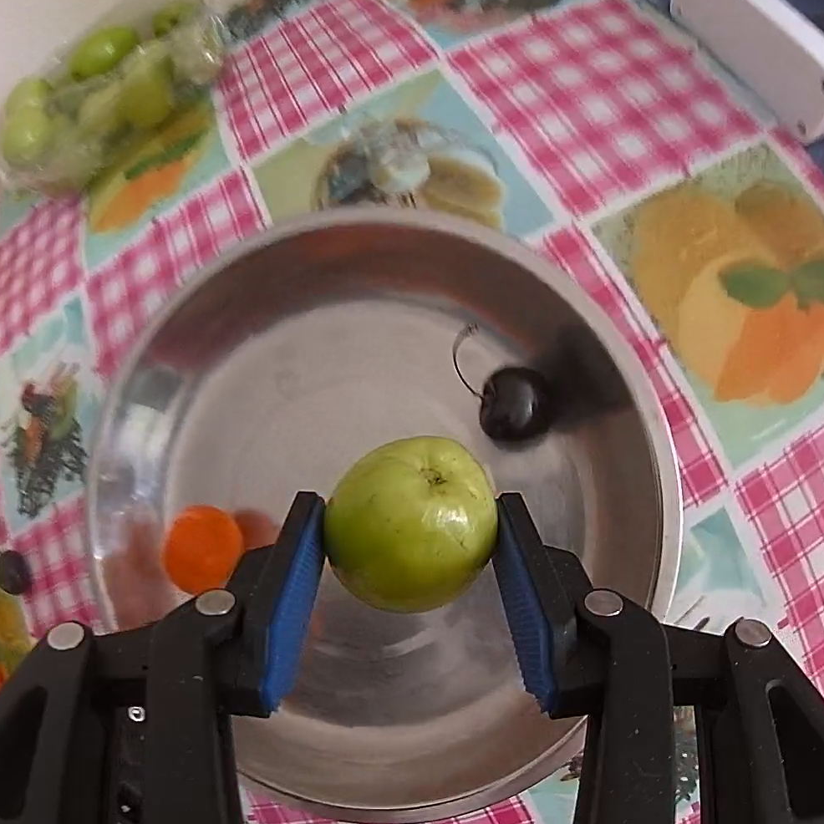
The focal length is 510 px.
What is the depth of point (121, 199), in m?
0.283
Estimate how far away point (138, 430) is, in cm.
21.2
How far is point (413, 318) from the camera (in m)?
0.209
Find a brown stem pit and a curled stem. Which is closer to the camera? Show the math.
Brown stem pit: at (412, 524), depth ≈ 9.8 cm
Curled stem: at (457, 358), depth ≈ 20.1 cm
Depths: 9.8 < 20.1
Closer to the camera: brown stem pit
